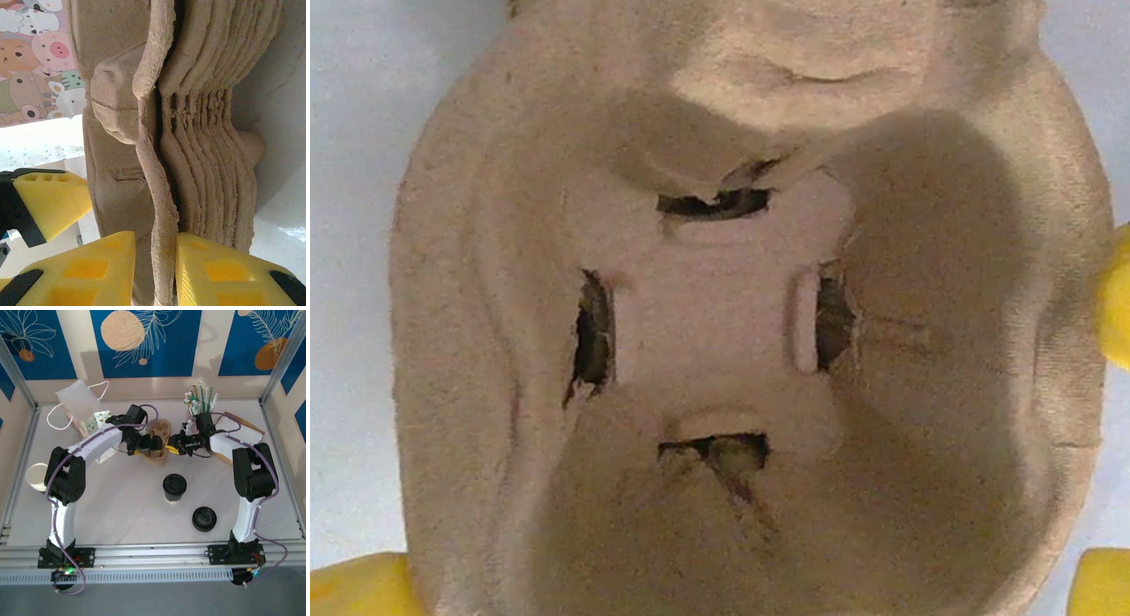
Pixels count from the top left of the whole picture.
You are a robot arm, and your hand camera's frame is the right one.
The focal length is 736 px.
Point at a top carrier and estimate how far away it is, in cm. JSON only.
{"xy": [717, 335], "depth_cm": 13.8}
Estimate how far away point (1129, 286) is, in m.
0.098
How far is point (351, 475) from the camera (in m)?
0.153
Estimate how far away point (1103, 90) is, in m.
0.223
